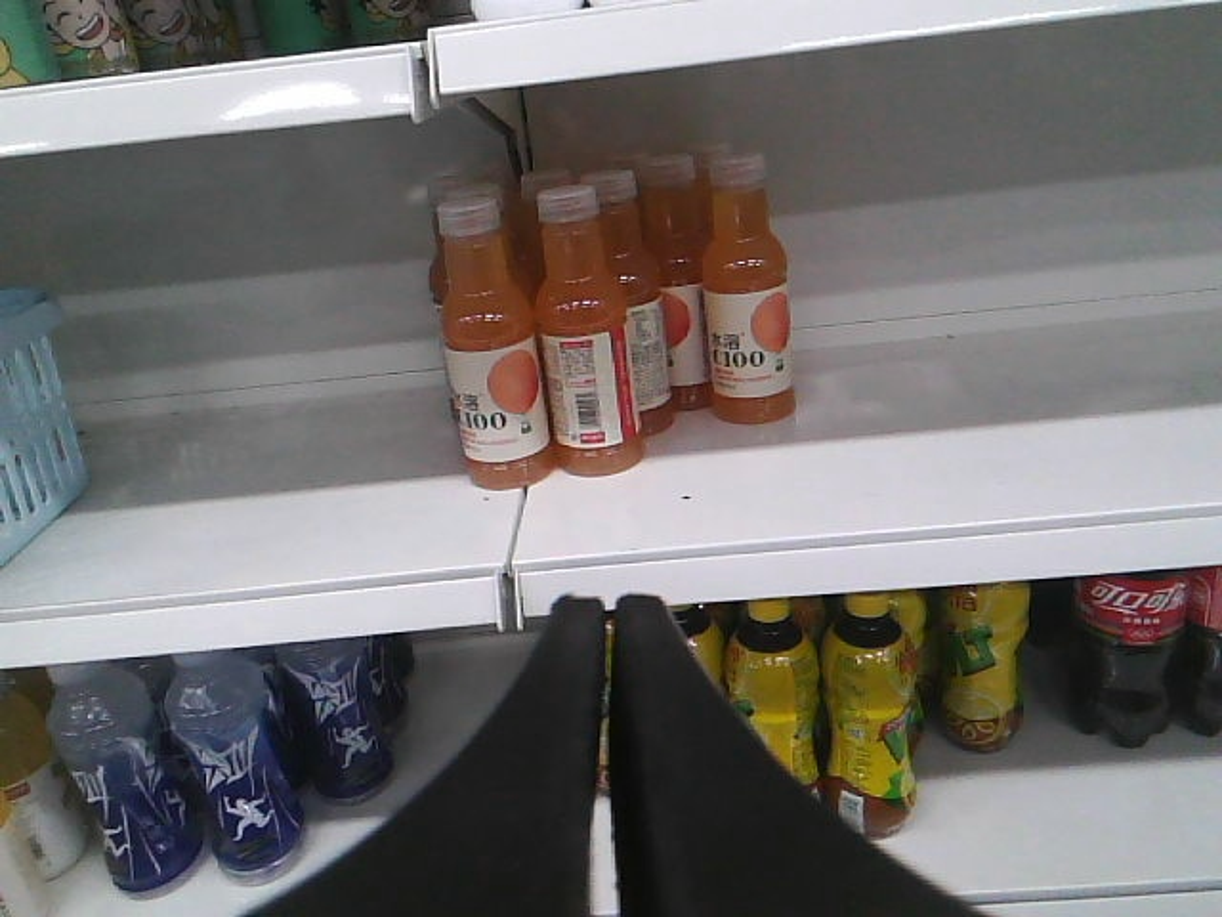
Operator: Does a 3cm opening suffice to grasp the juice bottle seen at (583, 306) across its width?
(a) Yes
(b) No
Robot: b
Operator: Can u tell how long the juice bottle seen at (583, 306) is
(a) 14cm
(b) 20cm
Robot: b
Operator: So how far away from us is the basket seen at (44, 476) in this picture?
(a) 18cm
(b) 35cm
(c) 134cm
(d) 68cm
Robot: d
